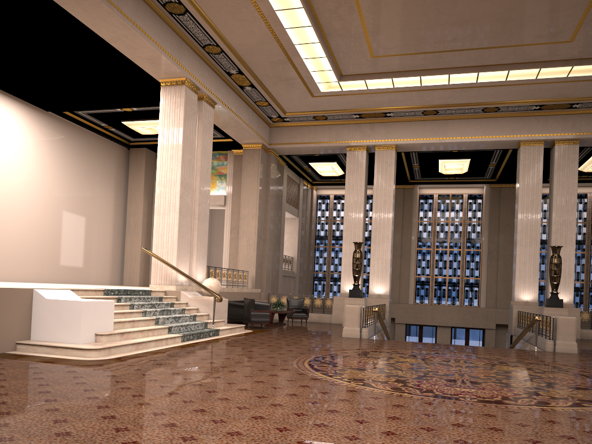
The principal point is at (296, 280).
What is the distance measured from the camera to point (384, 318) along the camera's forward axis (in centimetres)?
1743

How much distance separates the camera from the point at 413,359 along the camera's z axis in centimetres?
902

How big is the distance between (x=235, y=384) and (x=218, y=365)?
1387 mm

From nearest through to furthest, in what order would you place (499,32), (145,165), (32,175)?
1. (499,32)
2. (32,175)
3. (145,165)

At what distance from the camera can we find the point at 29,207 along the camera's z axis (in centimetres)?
1546

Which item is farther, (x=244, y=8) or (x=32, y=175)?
(x=32, y=175)

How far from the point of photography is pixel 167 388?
5.57 meters

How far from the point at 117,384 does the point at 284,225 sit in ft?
53.5

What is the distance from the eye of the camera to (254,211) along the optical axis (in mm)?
18430

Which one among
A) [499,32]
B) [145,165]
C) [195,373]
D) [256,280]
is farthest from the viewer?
[145,165]

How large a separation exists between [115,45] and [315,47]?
4.86m

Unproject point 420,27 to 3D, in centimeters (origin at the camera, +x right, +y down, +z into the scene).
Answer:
(293, -595, 1199)

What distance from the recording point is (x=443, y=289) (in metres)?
24.3

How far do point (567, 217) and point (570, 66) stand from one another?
193 inches

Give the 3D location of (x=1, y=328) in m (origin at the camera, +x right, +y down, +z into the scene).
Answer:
(-4.35, 0.70, 7.52)

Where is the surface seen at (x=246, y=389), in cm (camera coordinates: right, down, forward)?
(-55, 122, 570)

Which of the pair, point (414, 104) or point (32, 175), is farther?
point (414, 104)

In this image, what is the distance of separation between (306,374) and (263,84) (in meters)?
11.3

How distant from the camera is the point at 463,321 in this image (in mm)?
23110

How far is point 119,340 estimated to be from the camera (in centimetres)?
854

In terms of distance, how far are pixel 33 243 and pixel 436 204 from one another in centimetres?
1747

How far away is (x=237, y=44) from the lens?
1300 centimetres

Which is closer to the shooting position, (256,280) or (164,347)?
(164,347)
